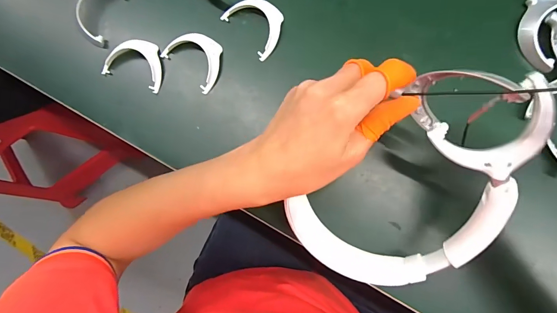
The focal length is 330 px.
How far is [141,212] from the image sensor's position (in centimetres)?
28.0

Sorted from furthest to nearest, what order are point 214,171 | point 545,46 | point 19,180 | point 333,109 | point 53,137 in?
1. point 53,137
2. point 19,180
3. point 545,46
4. point 214,171
5. point 333,109

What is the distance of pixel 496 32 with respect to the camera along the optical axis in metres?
0.324

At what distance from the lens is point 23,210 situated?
3.961 ft

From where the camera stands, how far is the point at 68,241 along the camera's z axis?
11.78 inches

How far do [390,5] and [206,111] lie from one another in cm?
22.7

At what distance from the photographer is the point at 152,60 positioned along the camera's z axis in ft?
1.147

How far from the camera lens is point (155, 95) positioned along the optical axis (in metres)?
0.351

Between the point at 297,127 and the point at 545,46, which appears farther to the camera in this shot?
the point at 545,46

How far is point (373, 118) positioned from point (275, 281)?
26.7 cm

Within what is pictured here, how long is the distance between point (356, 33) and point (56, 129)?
0.825 meters

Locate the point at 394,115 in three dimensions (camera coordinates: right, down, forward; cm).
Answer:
(7.9, -2.8, 22.2)

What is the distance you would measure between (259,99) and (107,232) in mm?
190

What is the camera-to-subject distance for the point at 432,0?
33.9 centimetres

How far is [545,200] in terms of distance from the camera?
1.026ft

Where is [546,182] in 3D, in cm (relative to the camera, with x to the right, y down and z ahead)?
(25.4, 2.4, 31.1)

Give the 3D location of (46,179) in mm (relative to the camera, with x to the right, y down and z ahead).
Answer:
(-796, 78, 1117)

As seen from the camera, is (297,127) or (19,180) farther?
(19,180)

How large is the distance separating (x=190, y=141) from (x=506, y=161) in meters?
0.278

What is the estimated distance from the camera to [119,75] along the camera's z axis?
1.178ft

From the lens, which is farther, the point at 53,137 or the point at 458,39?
the point at 53,137

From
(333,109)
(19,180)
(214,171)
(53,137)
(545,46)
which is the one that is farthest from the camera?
(53,137)

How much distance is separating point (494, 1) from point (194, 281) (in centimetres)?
54.7
